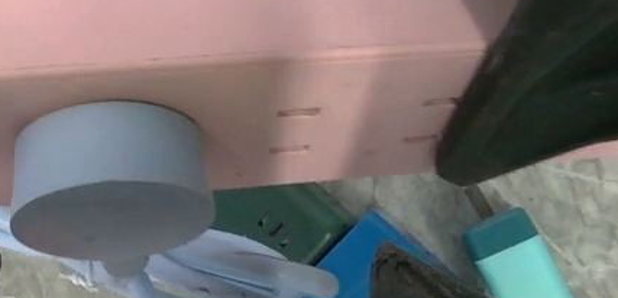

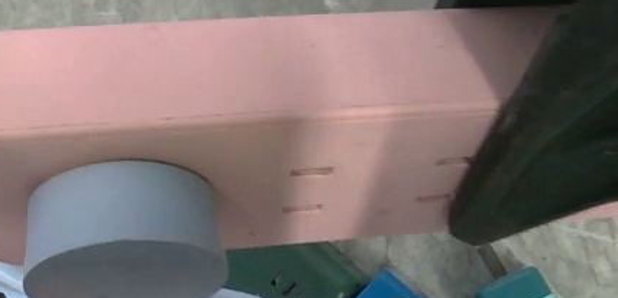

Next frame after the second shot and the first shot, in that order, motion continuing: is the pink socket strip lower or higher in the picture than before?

Higher.

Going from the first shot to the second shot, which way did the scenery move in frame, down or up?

Down.

